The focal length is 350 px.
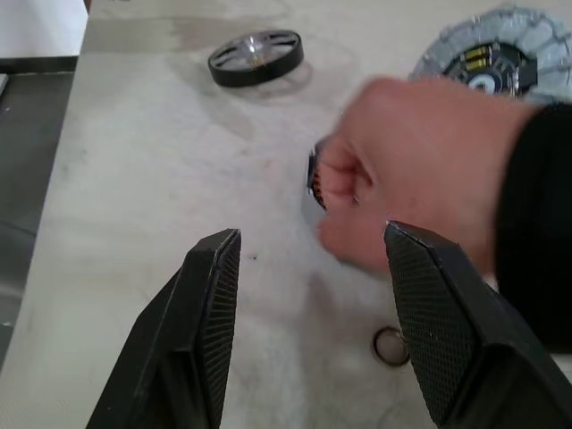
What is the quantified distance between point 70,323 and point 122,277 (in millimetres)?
32

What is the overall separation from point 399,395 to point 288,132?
191mm

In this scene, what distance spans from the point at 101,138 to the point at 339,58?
23.1 cm

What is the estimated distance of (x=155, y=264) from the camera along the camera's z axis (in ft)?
0.639

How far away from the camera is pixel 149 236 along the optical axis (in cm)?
20.7

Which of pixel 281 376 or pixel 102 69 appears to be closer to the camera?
pixel 281 376

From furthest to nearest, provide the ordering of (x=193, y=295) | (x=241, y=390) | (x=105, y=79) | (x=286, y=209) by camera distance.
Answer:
(x=105, y=79)
(x=286, y=209)
(x=241, y=390)
(x=193, y=295)

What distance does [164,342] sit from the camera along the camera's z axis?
0.061 m

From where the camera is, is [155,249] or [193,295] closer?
[193,295]

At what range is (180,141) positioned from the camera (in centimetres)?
26.1

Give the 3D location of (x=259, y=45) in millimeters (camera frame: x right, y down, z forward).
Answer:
(-21, -154, 316)

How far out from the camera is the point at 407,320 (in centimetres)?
8.9

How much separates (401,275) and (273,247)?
0.118 metres

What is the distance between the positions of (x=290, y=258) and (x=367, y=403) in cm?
8.2

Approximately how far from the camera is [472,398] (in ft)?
0.211

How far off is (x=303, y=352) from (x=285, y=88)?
0.228 m

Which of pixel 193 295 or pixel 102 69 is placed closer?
pixel 193 295

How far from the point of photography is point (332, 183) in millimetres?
195

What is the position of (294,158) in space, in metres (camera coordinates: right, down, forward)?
(0.008, -0.041, 0.253)

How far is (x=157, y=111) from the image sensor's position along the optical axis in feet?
0.926

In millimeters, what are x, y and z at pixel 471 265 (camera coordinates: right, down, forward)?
(39, 10, 73)

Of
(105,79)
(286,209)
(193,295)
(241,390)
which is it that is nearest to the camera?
(193,295)

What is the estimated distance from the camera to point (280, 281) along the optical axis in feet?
0.631
